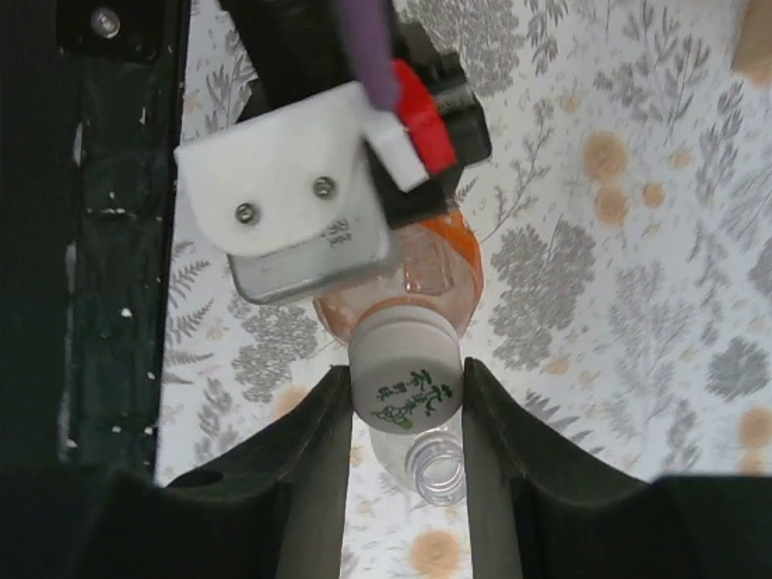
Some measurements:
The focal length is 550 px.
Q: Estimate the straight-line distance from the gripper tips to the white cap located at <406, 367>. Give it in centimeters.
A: 1.3
